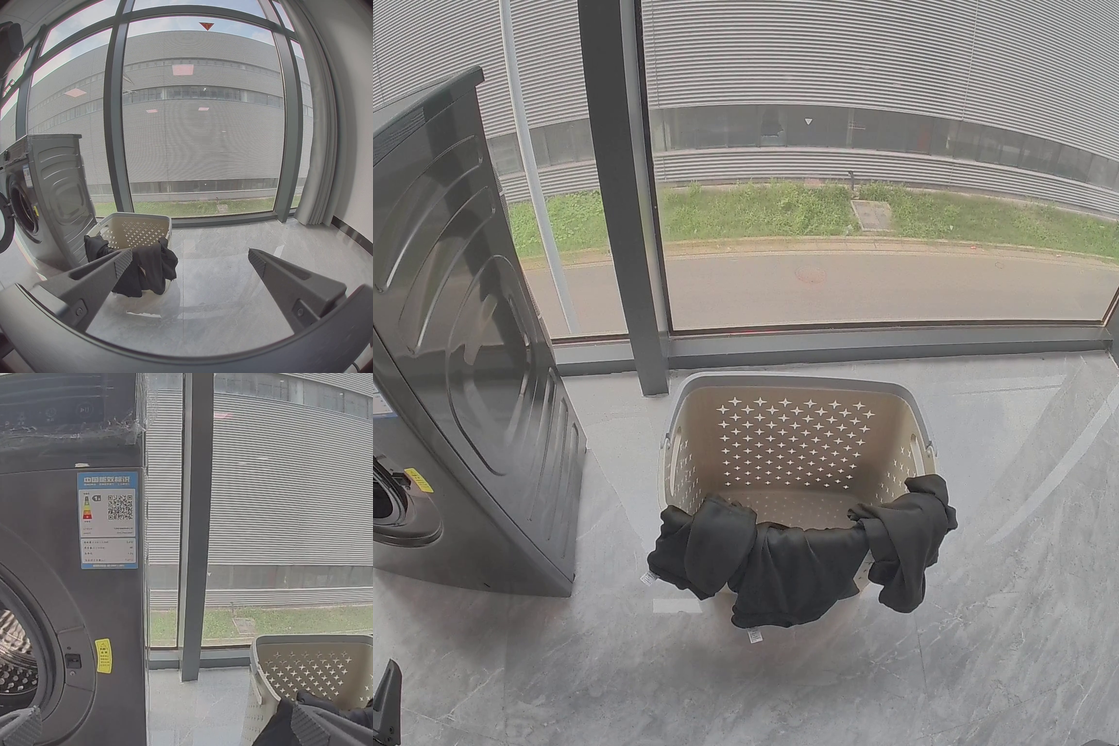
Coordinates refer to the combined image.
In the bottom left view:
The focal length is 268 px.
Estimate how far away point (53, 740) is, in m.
0.398
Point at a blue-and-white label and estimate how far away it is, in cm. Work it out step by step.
Position in the image: (109, 519)
Edge pixels: (108, 470), (108, 569)
Span in the image = 569 − 470 = 99 px
True span ≈ 10.9 cm
Depth = focal length × true span ÷ span in the image = 268 × 10.9 ÷ 99 = 29.5 cm
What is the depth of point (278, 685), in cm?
67.0
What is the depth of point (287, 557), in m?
1.001
